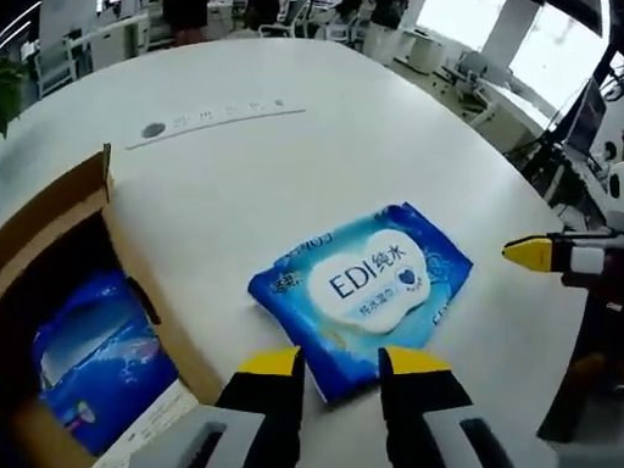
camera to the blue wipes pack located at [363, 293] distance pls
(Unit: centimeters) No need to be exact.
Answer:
18 cm
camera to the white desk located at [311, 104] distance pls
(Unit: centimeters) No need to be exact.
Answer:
41 cm
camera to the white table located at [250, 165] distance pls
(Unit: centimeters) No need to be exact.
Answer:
29 cm
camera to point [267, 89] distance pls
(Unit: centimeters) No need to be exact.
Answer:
43 cm
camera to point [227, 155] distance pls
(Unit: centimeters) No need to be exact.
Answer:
30 cm
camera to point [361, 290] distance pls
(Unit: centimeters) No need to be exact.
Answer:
18 cm
